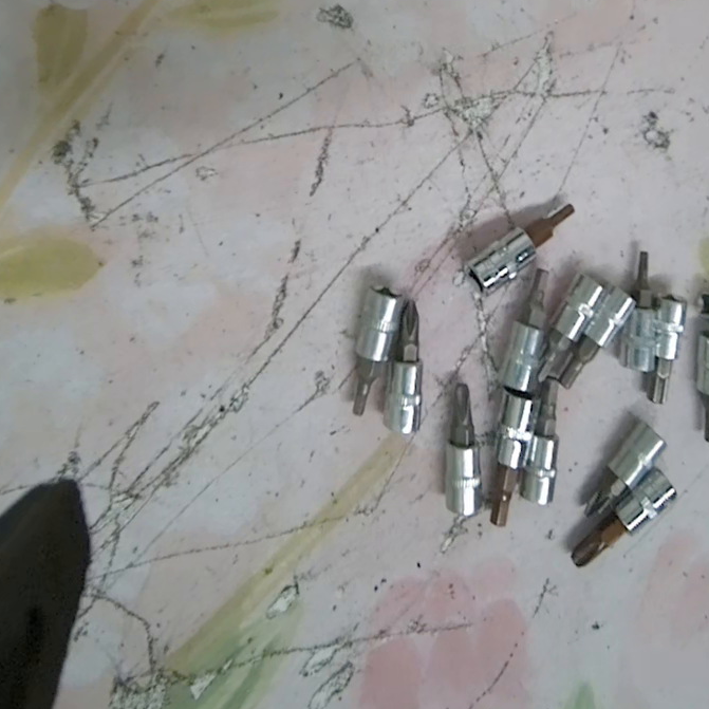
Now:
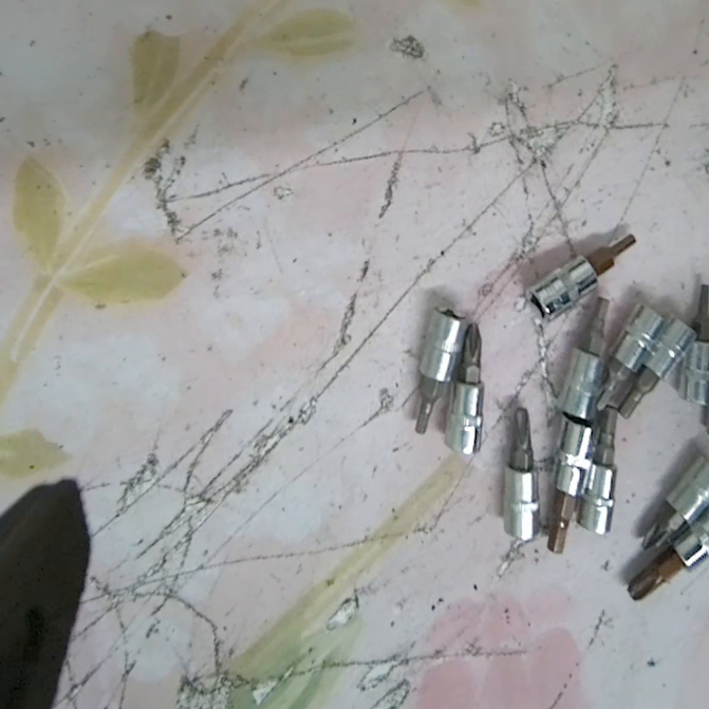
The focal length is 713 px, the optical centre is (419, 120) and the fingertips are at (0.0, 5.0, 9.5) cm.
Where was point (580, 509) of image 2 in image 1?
[522, 481]
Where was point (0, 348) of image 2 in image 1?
out of view
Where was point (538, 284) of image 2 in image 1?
[476, 258]
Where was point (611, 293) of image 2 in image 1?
[550, 263]
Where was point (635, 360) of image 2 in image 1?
[576, 330]
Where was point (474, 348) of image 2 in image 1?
[412, 325]
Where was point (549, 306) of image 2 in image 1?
[488, 280]
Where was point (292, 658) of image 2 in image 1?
[230, 650]
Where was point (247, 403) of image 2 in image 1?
[174, 393]
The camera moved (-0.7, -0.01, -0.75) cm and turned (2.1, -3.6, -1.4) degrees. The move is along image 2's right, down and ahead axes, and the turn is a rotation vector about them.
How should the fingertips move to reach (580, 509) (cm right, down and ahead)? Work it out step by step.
Same point in image 1: (522, 481)
Lens distortion: small
Without the rotation = (522, 481) rotated by (-2.1, 3.6, 1.4) degrees = (561, 522)
Disparity in x = 561 − 580 = -19 px
Pixels from centre = 561 − 419 = 142 px
Depth = (focal length × move right − pixels from centre × move ahead) / disparity = (713 × (-0.7) − 142 × (-0.75)) / (-19) = (-499.1 − (-106.5)) / (-19) = -392.6 / (-19) = 20.7 cm
Right of the camera ≈ 4.7 cm
Down from the camera ≈ 10.6 cm
From the fingertips = (right, down, depth) − fingertips = (4.7, 10.6, 20.7) − (0.0, 5.0, 9.5) = (4.7, 5.6, 11.2) cm
Would closing now pinch that exact spot? no
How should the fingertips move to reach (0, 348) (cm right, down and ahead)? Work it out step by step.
Same point in image 1: out of view, so can't triangulate
Estimated depth ≈ 18.2 cm
Right of the camera ≈ -10.7 cm
Down from the camera ≈ 5.4 cm
From the fingertips = (right, down, depth) − fingertips = (-10.7, 5.4, 18.2) − (0.0, 5.0, 9.5) = (-10.7, 0.4, 8.7) cm
Would closing now pinch that exact spot? no
